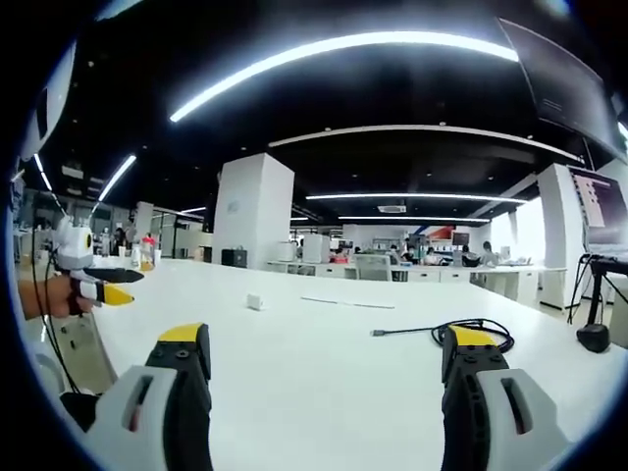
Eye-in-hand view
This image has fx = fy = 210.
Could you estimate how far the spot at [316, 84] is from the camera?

approx. 1.945 meters

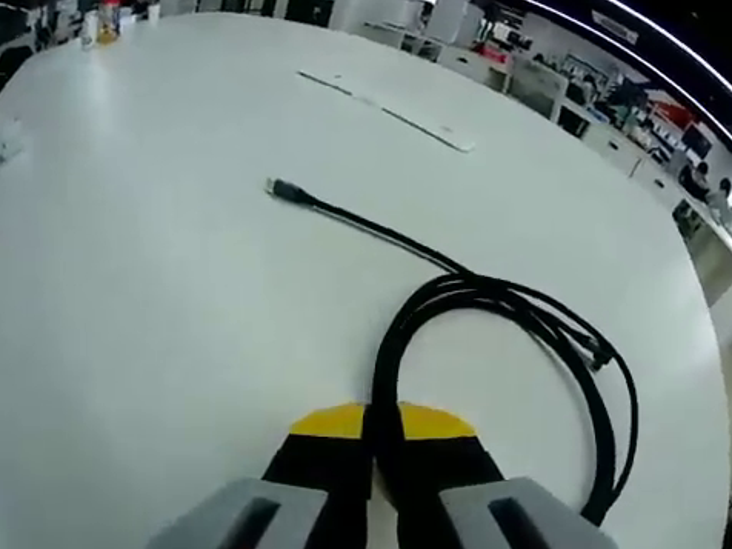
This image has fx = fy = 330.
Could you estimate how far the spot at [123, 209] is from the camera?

approx. 0.170 meters

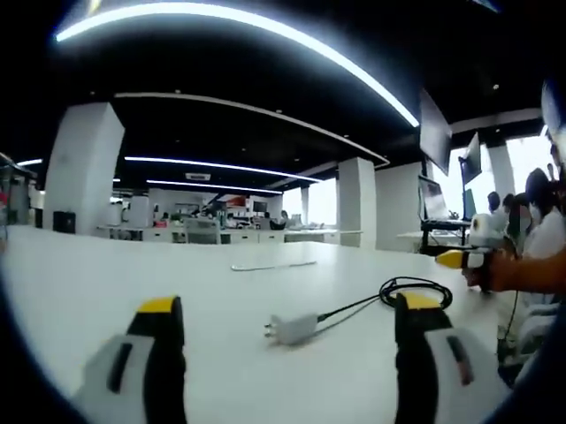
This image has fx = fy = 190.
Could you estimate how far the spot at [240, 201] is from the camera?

approx. 6.260 meters

